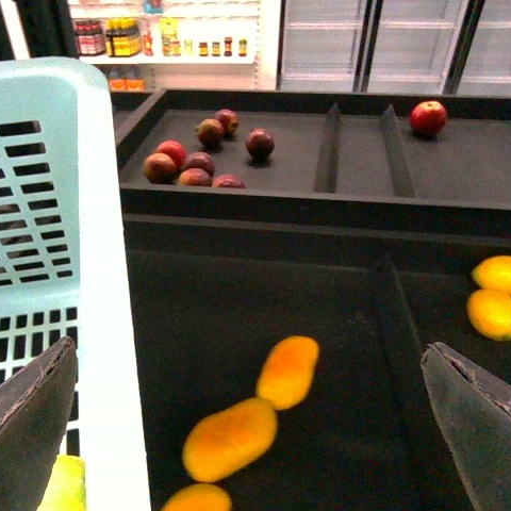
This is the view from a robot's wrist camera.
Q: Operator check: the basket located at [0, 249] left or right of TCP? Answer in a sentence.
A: The basket located at [0, 249] lies to the gripper's left.
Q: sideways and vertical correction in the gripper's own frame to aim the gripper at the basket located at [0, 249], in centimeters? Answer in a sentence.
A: The alignment correction needed for the basket located at [0, 249] in the gripper's frame is 17.0 centimeters left and 8.2 centimeters down.
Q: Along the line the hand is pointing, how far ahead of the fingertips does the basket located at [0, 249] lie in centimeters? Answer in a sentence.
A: The along-axis distance from the fingertips to the basket located at [0, 249] works out to 20.3 centimeters.
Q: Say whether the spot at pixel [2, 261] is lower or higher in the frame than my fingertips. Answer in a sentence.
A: In the frame, the spot at pixel [2, 261] appears higher than the fingertips.
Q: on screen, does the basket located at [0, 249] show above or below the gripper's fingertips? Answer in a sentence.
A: The basket located at [0, 249] appears above the gripper's fingertips in the frame.
